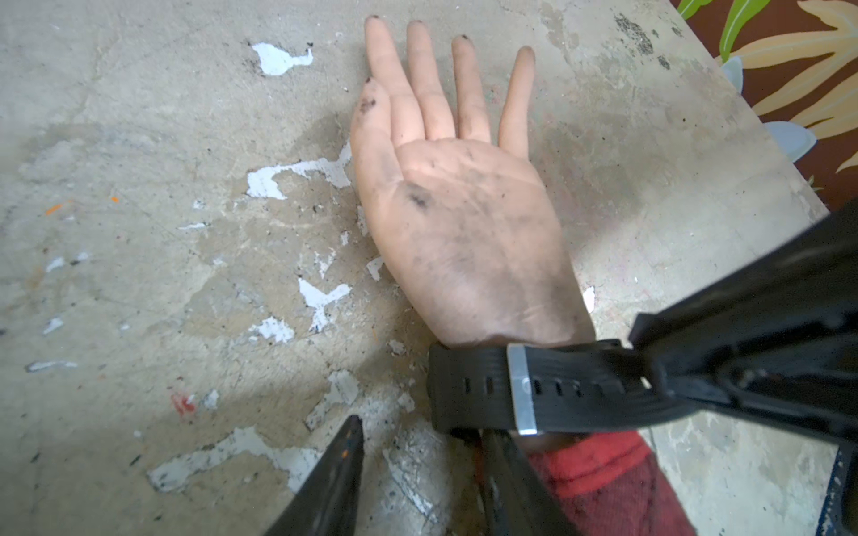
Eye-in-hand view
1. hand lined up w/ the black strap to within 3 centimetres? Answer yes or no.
no
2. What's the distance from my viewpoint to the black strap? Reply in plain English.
From the viewpoint of this photo, the black strap is 8.8 centimetres away.
